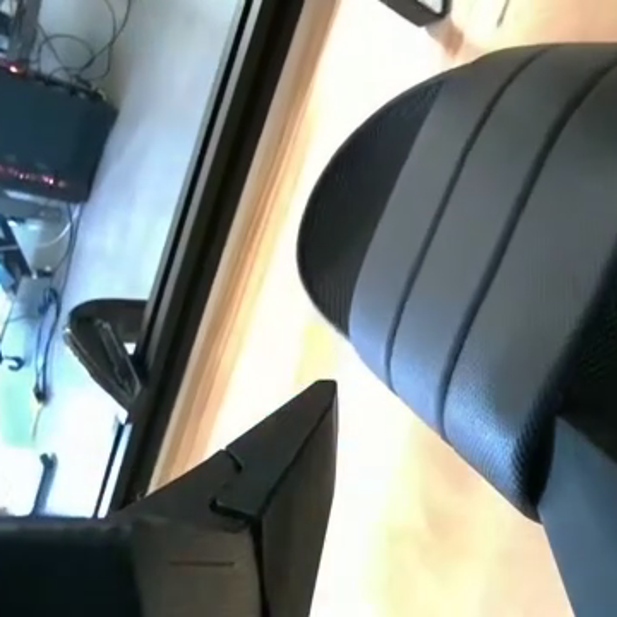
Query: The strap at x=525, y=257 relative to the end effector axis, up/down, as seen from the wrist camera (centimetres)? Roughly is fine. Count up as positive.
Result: 3
